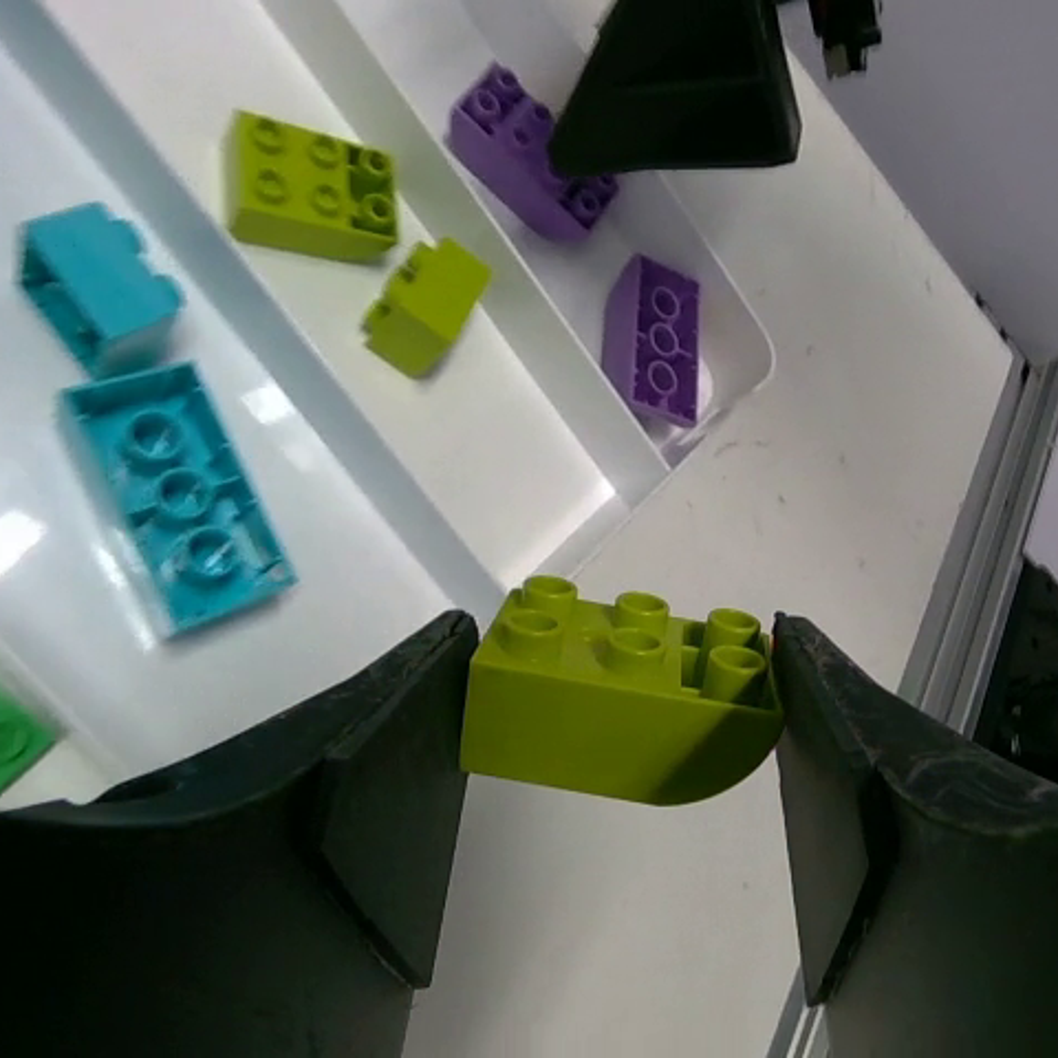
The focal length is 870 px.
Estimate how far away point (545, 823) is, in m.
0.286
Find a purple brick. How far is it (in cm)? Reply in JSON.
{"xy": [499, 131], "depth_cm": 30.6}
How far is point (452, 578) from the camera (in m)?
0.268
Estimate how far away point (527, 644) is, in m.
0.131
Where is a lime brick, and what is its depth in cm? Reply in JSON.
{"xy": [624, 699], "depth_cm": 13.0}
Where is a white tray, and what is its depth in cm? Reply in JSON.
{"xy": [415, 497], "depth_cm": 25.3}
